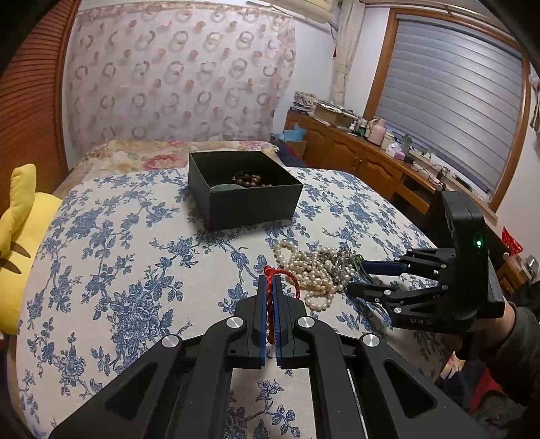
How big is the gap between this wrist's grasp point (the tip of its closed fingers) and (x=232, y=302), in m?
0.068

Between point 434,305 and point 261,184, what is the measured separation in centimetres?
29.5

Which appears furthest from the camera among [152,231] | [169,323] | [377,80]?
[377,80]

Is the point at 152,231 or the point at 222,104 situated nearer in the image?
the point at 152,231

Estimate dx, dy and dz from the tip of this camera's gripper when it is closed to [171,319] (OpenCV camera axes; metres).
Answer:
(-0.083, 0.042, 0.020)

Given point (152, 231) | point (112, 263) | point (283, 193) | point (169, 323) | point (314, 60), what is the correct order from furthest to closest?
1. point (314, 60)
2. point (283, 193)
3. point (152, 231)
4. point (112, 263)
5. point (169, 323)

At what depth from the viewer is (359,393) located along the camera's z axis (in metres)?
0.052

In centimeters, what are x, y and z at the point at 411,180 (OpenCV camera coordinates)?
(97.7, -33.8, 116.0)

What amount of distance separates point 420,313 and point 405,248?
221 mm

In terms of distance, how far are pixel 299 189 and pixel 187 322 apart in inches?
8.28

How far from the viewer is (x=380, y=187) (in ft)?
4.366

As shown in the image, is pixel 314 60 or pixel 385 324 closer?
pixel 385 324

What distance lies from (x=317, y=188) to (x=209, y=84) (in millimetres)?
1878

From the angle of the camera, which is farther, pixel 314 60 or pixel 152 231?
pixel 314 60

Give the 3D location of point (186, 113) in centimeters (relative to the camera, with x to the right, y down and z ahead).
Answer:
(-81.3, -113.3, 167.6)

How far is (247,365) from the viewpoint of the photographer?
0.214 ft

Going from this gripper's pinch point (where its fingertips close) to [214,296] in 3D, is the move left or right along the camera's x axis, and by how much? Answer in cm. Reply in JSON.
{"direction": "left", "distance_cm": 5.0}

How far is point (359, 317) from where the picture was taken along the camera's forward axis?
0.626 feet

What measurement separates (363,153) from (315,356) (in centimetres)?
166.0

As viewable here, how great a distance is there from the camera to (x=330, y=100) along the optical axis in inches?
75.16

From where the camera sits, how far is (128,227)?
0.218 metres

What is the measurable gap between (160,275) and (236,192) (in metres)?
0.120

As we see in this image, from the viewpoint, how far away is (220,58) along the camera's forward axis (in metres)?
1.428

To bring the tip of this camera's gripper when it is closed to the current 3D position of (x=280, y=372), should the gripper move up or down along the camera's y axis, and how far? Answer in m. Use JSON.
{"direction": "down", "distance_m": 0.078}

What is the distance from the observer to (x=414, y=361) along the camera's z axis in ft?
0.490

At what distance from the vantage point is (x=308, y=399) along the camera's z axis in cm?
12.0

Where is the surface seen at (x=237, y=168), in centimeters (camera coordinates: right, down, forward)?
(-5.4, -10.6, 34.3)
